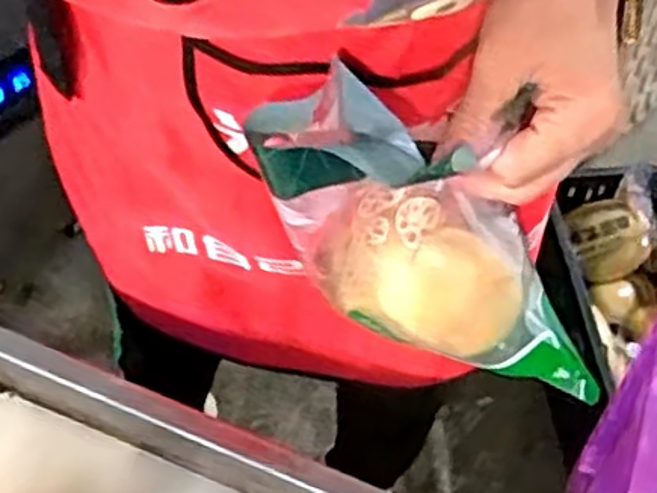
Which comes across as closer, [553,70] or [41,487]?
[553,70]

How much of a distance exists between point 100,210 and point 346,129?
0.990ft

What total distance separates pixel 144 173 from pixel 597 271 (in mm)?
900

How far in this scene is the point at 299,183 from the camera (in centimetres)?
41.1

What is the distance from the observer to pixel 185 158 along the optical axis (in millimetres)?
542

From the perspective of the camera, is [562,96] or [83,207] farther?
[83,207]

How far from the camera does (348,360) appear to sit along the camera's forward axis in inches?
29.68

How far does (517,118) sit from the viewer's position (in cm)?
38.7

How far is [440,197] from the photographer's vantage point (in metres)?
0.46

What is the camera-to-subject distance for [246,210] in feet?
1.89

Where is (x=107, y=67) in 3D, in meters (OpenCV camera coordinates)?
(-0.122, -0.099, 0.506)

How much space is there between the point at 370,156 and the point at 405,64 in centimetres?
8.1

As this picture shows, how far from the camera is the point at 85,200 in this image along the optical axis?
675 mm

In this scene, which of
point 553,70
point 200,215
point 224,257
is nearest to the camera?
point 553,70

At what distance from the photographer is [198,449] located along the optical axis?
0.60 m

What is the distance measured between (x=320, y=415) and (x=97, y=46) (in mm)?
839

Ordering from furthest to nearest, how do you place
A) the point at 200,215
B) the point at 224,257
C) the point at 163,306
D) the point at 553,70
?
the point at 163,306
the point at 224,257
the point at 200,215
the point at 553,70

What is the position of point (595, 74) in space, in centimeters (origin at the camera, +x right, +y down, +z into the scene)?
(11.2, -7.2, 36.9)

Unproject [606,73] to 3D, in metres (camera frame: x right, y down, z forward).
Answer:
(0.117, -0.073, 0.370)

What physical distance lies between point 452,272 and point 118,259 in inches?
12.46

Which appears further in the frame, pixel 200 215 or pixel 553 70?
pixel 200 215

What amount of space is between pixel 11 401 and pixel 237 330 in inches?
7.22

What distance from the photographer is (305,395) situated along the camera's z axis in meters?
1.27
